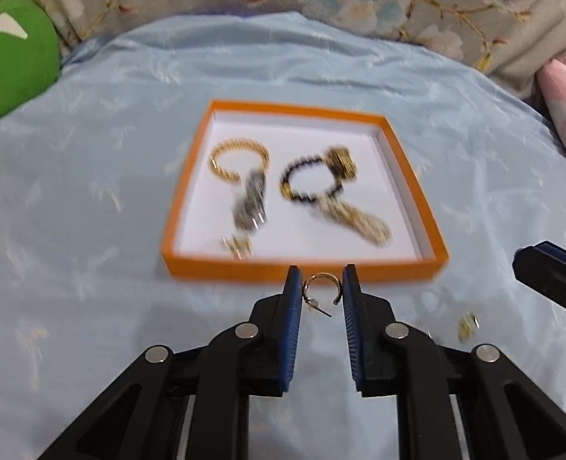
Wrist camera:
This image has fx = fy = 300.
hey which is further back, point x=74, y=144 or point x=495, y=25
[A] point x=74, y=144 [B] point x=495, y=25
B
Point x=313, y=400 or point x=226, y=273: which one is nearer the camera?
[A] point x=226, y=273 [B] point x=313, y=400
B
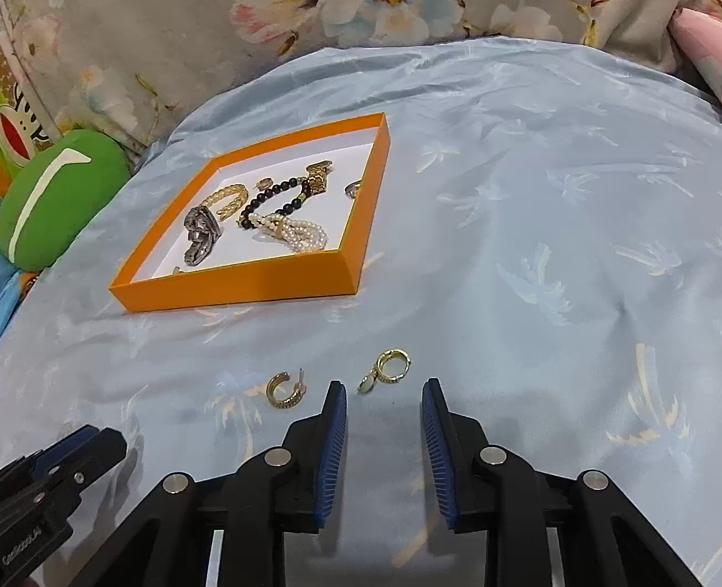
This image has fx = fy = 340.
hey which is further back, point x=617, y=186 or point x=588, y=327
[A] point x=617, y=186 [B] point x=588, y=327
A
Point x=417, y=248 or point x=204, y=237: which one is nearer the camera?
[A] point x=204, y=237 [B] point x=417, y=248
B
